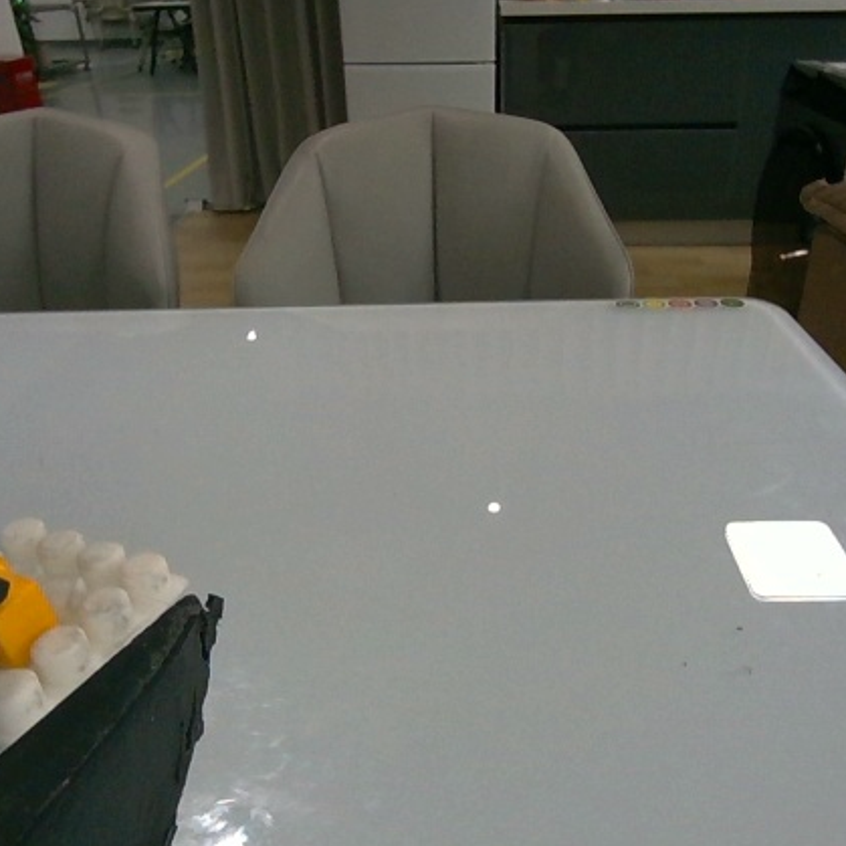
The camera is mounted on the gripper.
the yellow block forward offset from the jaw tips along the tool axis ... 21.0 cm
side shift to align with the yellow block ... 22.3 cm left
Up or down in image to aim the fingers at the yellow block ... down
